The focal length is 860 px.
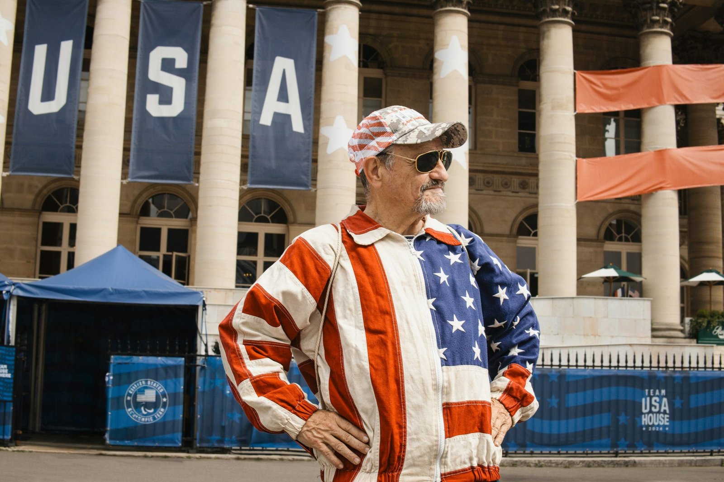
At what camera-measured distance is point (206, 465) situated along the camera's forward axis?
1078 centimetres

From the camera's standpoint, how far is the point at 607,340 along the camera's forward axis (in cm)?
1952

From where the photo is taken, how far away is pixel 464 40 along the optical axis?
73.8ft

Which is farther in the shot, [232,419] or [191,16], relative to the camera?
[191,16]

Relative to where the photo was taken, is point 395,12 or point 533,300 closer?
point 533,300

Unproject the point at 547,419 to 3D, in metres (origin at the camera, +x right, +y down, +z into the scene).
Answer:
(2.72, 2.61, 12.53)

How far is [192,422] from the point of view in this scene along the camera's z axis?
475 inches

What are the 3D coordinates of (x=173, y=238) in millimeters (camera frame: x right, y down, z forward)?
(-5602, -61, 25516)

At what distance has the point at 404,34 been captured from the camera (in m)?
27.6

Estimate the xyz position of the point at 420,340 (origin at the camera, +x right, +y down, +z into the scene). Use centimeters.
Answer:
(17, 28, 244)

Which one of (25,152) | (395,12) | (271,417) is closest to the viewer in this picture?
(271,417)

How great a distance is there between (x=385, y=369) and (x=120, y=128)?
1898cm

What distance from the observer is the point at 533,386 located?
12391mm

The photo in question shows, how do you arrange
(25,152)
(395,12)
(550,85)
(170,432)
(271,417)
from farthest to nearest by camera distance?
(395,12), (550,85), (25,152), (170,432), (271,417)

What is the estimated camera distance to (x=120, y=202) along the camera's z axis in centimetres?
2530

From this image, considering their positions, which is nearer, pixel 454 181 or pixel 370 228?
pixel 370 228

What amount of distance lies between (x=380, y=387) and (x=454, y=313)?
34 centimetres

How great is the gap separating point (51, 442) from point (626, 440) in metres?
8.51

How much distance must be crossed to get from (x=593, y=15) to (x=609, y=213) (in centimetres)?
661

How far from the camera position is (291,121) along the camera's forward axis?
765 inches

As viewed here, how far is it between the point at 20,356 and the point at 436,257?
34.3 feet

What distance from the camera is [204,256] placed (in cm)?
1986

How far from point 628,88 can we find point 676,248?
177 inches
